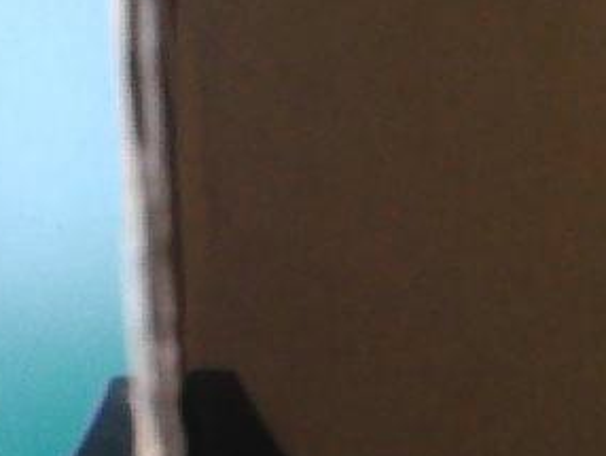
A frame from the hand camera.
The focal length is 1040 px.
In camera coordinates, point (54, 278) has a depth of 458 mm.
From where the picture was taken, point (94, 22) is about 415 mm away.
Point (94, 20) is more remote from the camera than point (149, 431) by 315 mm.
The picture puts point (1, 221) at a depth of 481 mm.
From the lens, point (98, 37) is about 414 mm away.
